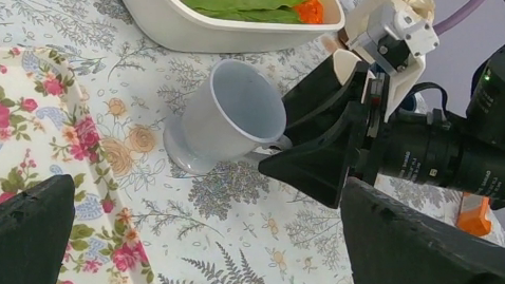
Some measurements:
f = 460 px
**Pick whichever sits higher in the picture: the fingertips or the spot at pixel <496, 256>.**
The fingertips.

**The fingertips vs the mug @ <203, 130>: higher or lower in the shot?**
Lower.

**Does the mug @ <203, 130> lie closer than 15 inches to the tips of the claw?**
Yep.

